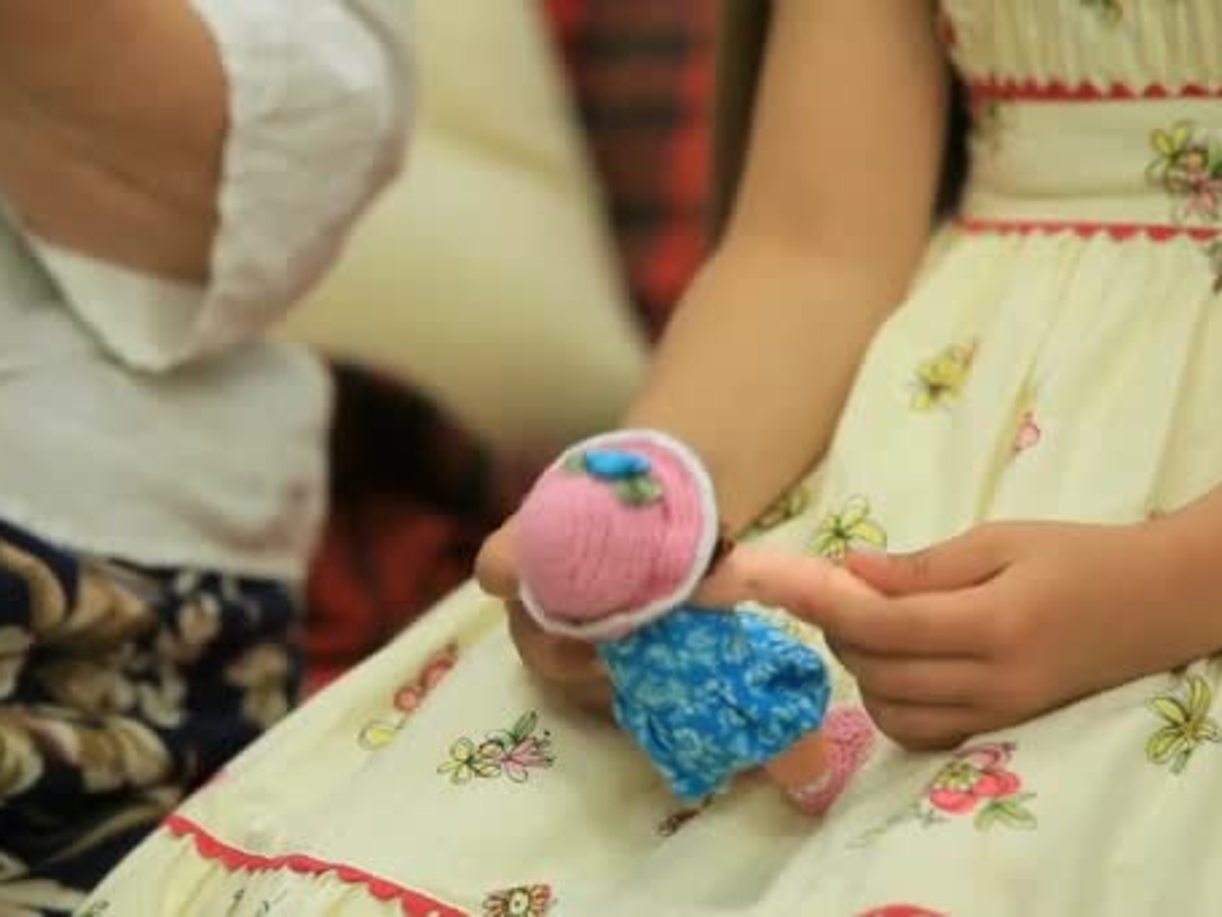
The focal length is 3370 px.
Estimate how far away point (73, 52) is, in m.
1.142
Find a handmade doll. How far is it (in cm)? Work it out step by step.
Position in the image: (684, 620)
Endpoints: (558, 459), (826, 805)
Size in the image = sqrt((826 - 558)**2 + (805 - 459)**2) = 438 px
Real size ~ 11.7 cm
Depth = focal length * real size / size in the image = 3370 * 11.7 / 438 = 90.0 cm
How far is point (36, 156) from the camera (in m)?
1.180
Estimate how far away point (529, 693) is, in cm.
103.2
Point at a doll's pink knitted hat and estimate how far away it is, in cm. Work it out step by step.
Position in the image: (615, 534)
Endpoints: (537, 620), (690, 451)
Size in the image = sqrt((690 - 537)**2 + (620 - 451)**2) = 228 px
Real size ~ 5.9 cm
Depth = focal length * real size / size in the image = 3370 * 5.9 / 228 = 87.2 cm
